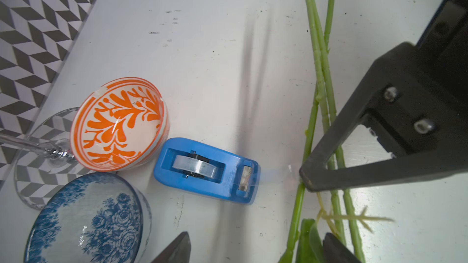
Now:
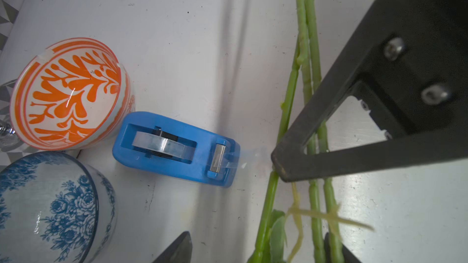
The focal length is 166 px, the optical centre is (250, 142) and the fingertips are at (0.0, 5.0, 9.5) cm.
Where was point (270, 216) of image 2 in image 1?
[300, 223]
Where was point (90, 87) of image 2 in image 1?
[131, 116]
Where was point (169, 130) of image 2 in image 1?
[202, 153]
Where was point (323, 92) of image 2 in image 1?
[339, 123]
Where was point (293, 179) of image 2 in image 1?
[318, 189]
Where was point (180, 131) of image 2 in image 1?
[211, 155]
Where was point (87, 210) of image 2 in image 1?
[123, 226]
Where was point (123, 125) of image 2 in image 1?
[163, 150]
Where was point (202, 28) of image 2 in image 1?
[225, 65]
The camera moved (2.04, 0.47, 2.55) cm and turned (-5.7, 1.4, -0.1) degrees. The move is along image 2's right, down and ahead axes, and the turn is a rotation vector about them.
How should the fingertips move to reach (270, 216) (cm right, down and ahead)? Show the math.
Match in image 1: (300, 223)
Lens distortion: small
Without the rotation = (300, 223) rotated by (5.7, -1.4, 0.1) degrees = (294, 203)
Disparity in x = 294 - 270 = 24 px
Pixels from centre = 294 - 250 = 44 px
Depth = (focal length × move right - pixels from centre × move ahead) / disparity = (166 × 2.04 - 44 × 2.55) / 24 = (338.64 - 112.2) / 24 = 226.44 / 24 = 9.4 cm
Right of the camera ≈ 1.1 cm
Down from the camera ≈ 3.9 cm
Offset = (right, down, depth) - fingertips = (1.1, 3.9, 9.4) - (0.0, 5.0, 9.5) = (1.1, -1.1, -0.1) cm
Would the fingertips close on that exact spot? maybe
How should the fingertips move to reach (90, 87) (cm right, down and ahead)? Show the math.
Match in image 1: (131, 116)
Lens distortion: small
Without the rotation = (131, 116) rotated by (5.7, -1.4, 0.1) degrees = (122, 98)
Disparity in x = 122 - 90 = 32 px
Pixels from centre = 122 - 250 = -128 px
Depth = (focal length × move right - pixels from centre × move ahead) / disparity = (166 × 2.04 - (-128) × 2.55) / 32 = (338.64 - (-326.4)) / 32 = 665.04 / 32 = 20.8 cm
Right of the camera ≈ -20.1 cm
Down from the camera ≈ -6.5 cm
Offset = (right, down, depth) - fingertips = (-20.1, -6.5, 20.8) - (0.0, 5.0, 9.5) = (-20.1, -11.5, 11.3) cm
Would the fingertips close on that exact spot? no
